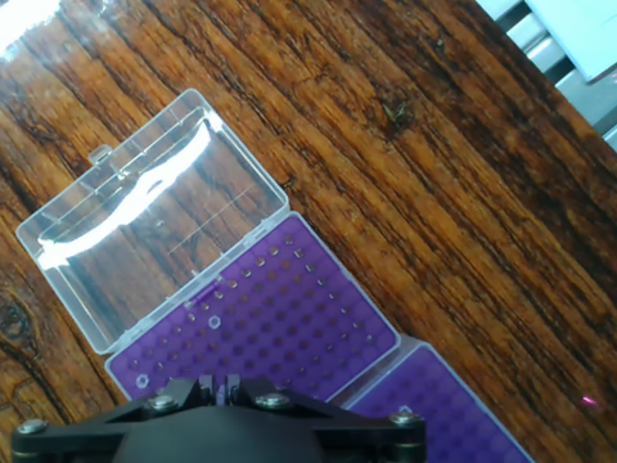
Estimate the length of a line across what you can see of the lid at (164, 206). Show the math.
Actual size ≈ 13.5 cm
Edge pixels: (55, 291), (242, 146)
Apparent size = √((242 - 55)² + (291 - 146)²) = 237 px
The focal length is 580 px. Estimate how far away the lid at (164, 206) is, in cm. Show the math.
Depth = focal length · actual size / apparent size = 580 · 13.5 / 237 = 33.0 cm
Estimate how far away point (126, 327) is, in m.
0.33
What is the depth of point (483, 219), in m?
0.32
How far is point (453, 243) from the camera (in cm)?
32.3
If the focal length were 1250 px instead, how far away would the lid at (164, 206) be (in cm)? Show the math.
Depth = focal length · actual size / apparent size = 1250 · 13.5 / 237 = 71.2 cm
